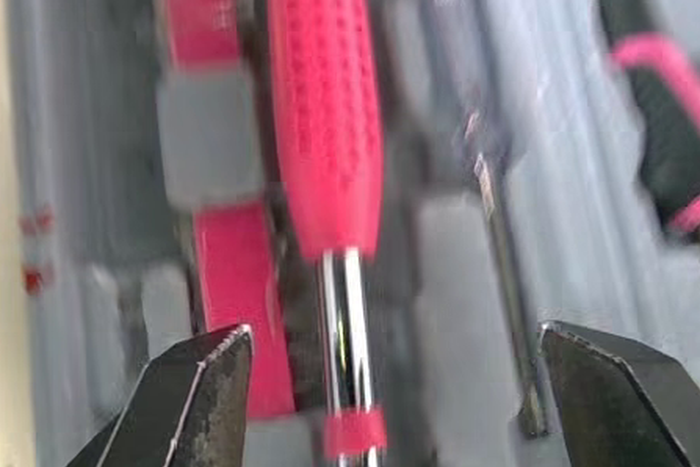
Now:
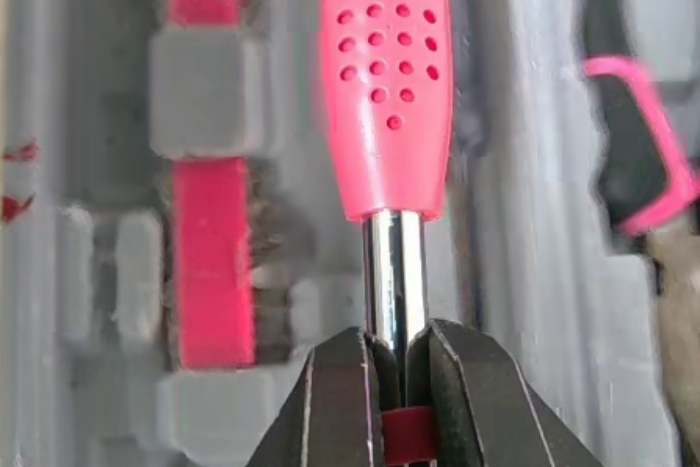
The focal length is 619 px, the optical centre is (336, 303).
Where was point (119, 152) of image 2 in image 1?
[136, 209]
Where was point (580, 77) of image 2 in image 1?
[606, 67]
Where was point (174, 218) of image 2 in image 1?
[198, 268]
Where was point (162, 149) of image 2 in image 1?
[178, 199]
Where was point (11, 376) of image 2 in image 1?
[50, 452]
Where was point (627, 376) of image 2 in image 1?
out of view
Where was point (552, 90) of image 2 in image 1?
[577, 85]
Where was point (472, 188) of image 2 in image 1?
[504, 200]
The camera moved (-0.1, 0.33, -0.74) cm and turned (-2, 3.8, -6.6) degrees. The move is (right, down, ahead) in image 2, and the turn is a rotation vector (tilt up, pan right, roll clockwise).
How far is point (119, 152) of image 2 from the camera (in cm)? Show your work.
In image 1: (136, 209)
Lens distortion: small
Without the rotation = (136, 209) rotated by (2, -3.8, 6.6) degrees = (102, 159)
Shift in x = 102 - 119 = -17 px
Pixels from centre = 102 - 336 = -234 px
Depth = (focal length × move right - pixels from centre × move ahead) / shift = (619 × (-0.1) - (-234) × (-0.74)) / (-17) = (-61.9 - 173.16) / (-17) = -235.06 / (-17) = 13.8 cm
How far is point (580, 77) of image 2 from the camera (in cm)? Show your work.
In image 1: (606, 67)
Lens distortion: small
Without the rotation = (606, 67) rotated by (2, -3.8, 6.6) degrees = (588, 79)
Shift in x = 588 - 580 = 8 px, too small to triangulate
Estimated depth ≈ 14.5 cm
